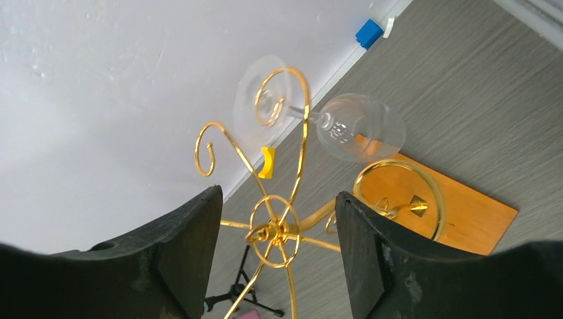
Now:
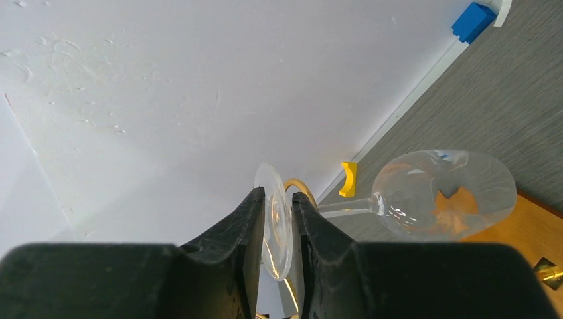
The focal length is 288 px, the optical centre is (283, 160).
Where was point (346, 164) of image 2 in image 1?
[266, 148]
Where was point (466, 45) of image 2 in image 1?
[365, 50]
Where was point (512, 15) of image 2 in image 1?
[394, 31]
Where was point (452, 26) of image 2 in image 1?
[356, 35]
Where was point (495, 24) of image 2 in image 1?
[384, 36]
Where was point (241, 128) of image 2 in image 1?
[176, 95]
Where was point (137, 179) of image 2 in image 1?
[42, 142]
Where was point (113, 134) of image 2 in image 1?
[28, 76]
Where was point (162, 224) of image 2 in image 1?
[57, 209]
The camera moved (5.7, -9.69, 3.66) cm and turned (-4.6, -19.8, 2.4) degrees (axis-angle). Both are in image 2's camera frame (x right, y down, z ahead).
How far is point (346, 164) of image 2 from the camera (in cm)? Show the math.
In image 1: (266, 148)
Lens distortion: small
With the camera's turn undone = (266, 148) rotated by (4.6, 19.8, -2.4) degrees = (367, 122)
Disparity in y = 122 - 164 = -42 px
Pixels from centre = 122 - 160 = -38 px
Depth = (focal length · move down - pixels from centre · move ahead) / disparity = (288 · (-9.69) - (-38) · 3.66) / (-42) = (-2790.72 - (-139.08)) / (-42) = -2651.64 / (-42) = 63.1 cm
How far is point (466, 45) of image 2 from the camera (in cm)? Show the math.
In image 1: (365, 50)
Lens distortion: small
With the camera's turn undone = (365, 50) rotated by (4.6, 19.8, -2.4) degrees = (489, -8)
Disparity in y = -8 - 45 = -53 px
Pixels from centre = -8 - 160 = -168 px
Depth = (focal length · move down - pixels from centre · move ahead) / disparity = (288 · (-9.69) - (-168) · 3.66) / (-53) = (-2790.72 - (-614.88)) / (-53) = -2175.84 / (-53) = 41.1 cm
